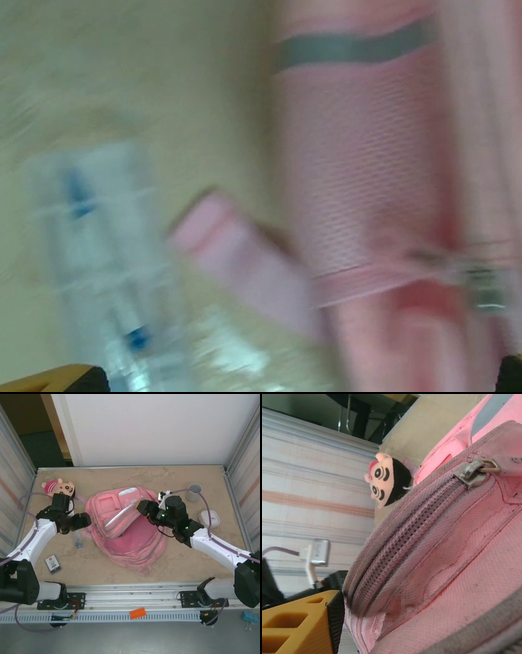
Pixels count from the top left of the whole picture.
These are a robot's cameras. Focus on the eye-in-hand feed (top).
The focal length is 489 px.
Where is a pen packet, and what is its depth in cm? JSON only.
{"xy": [115, 320], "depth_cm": 18.2}
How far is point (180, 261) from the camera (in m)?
0.19
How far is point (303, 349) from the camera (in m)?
0.20
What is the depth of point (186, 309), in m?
0.19
